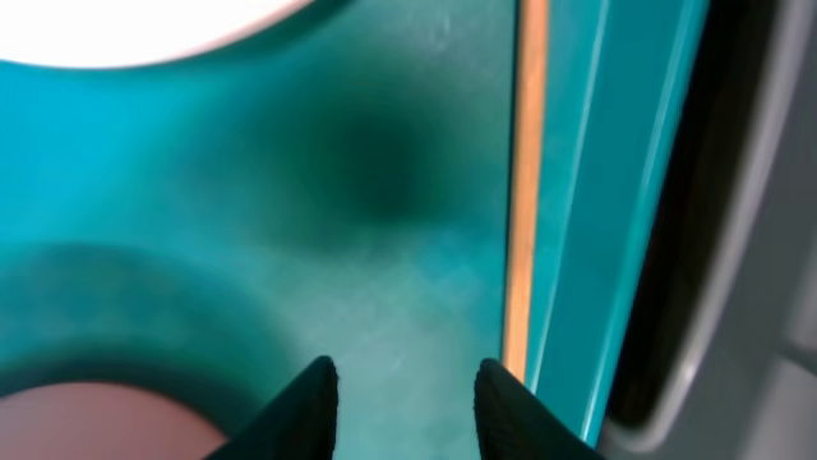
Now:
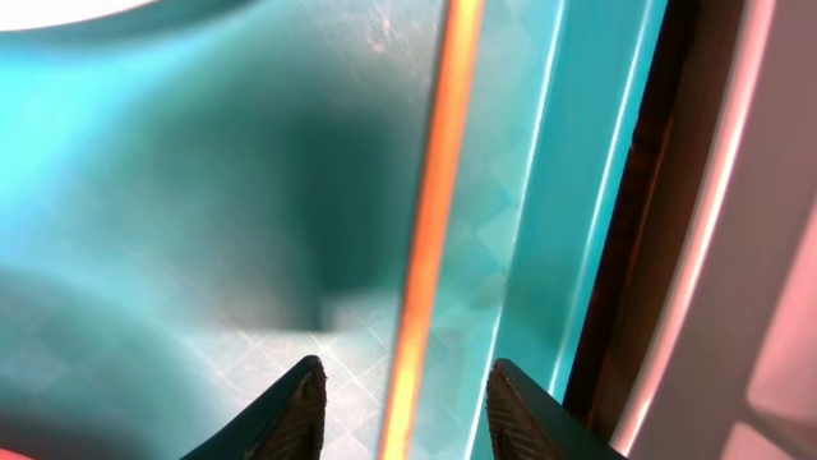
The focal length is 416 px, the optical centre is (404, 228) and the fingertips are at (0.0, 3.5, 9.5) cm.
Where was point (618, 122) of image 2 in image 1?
[661, 113]
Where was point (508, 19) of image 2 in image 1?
[563, 13]
